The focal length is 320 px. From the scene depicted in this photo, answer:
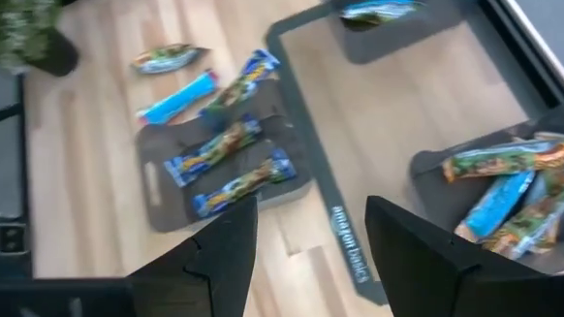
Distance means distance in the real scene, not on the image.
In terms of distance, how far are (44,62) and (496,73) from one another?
66.6 centimetres

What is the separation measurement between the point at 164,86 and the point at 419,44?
0.384 metres

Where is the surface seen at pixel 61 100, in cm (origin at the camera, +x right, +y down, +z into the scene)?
(-37.4, -9.9, 53.8)

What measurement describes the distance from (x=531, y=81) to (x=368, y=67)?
20.0 centimetres

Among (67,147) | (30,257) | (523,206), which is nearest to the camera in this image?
(523,206)

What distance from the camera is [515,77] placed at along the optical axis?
39.1 cm

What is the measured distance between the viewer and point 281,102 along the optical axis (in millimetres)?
448

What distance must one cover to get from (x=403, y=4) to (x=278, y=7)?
0.189m

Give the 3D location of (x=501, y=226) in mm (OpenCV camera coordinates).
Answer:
(233, 72, 328)

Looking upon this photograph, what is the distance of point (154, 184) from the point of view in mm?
389

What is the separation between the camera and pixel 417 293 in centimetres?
7.5

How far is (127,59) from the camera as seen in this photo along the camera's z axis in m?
0.532

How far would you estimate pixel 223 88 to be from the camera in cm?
47.5

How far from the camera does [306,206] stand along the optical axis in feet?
1.316

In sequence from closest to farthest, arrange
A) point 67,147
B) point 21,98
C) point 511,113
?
point 511,113 → point 67,147 → point 21,98

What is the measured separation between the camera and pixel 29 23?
411mm

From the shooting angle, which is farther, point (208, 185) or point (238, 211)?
point (208, 185)

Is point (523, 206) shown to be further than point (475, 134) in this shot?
No

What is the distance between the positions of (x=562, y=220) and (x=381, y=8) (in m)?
0.331

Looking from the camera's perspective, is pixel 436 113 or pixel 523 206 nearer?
pixel 523 206

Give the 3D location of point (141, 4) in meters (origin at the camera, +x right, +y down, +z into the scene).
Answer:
(-0.251, -0.275, 0.563)

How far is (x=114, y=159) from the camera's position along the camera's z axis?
18.95 inches

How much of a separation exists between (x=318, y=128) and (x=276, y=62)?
0.390ft
